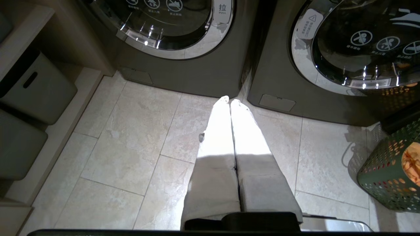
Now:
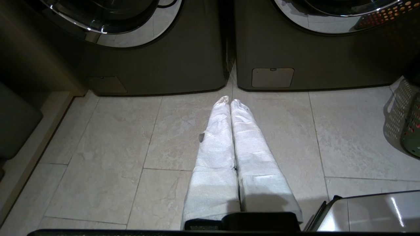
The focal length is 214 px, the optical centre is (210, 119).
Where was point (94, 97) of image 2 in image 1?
[121, 79]
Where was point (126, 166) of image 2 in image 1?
[147, 150]
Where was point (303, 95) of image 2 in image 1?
[297, 120]
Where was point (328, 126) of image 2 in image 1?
[309, 151]
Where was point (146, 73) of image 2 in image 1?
[174, 76]
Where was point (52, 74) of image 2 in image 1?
[90, 57]
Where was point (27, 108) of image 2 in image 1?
[67, 84]
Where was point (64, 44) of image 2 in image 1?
[111, 43]
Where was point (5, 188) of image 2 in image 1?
[49, 149]
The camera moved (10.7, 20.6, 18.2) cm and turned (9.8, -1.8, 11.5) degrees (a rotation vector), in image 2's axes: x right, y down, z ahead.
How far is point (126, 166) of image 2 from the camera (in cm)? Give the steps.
Match in image 1: (147, 150)
Lens distortion: small
Corrected for the turn = (147, 150) rotated by (-9.8, 1.8, -11.5) degrees = (163, 200)
Disparity in x = 163 − 126 = 37 px
Pixels from centre = 163 − 210 = -47 px
Depth = (focal length × move right − pixels from centre × move ahead) / disparity = (214 × 10.7 − (-47) × 18.2) / 37 = (2289.8 − (-855.4)) / 37 = 3145.2 / 37 = 85.0 cm
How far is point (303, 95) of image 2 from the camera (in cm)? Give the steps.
Match in image 1: (297, 120)
Lens distortion: small
Corrected for the turn = (297, 120) rotated by (-9.8, 1.8, -11.5) degrees = (308, 138)
Disparity in y = 138 − 95 = 43 px
Pixels from centre = 138 − 119 = 19 px
Depth = (focal length × move down − pixels from centre × move ahead) / disparity = (214 × 20.6 − 19 × 18.2) / 43 = (4408.4 − 345.8) / 43 = 4062.6 / 43 = 94.5 cm
